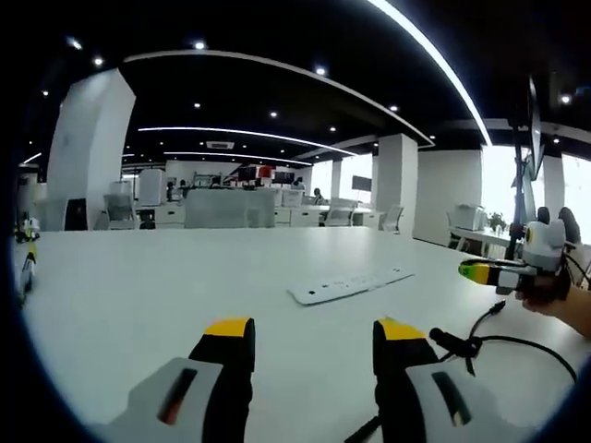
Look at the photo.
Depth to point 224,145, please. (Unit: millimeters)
That's 4849 mm.

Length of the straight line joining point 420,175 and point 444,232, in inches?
Roughly 66.9 in in a straight line.

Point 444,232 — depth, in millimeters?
4087 mm.

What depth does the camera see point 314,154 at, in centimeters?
It's roughly 596.3 cm from the lens.

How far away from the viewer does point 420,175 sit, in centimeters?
Looks like 469.5 cm.

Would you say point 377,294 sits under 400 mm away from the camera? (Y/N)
Y

